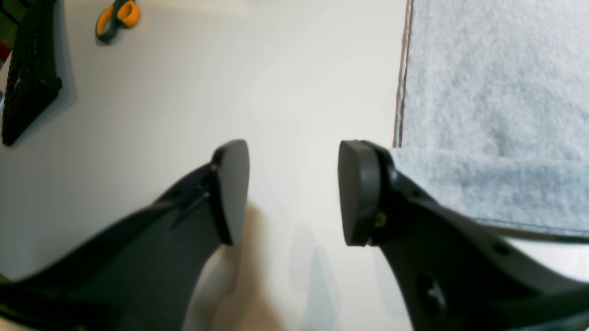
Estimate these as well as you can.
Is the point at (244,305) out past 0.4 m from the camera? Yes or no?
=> no
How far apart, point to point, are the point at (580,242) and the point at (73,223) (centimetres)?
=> 42.4 cm
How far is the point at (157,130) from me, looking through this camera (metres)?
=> 0.284 m
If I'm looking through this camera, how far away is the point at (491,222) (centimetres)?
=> 15.5 cm
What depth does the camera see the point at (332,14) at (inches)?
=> 10.7 in
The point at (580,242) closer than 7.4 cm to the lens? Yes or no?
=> no
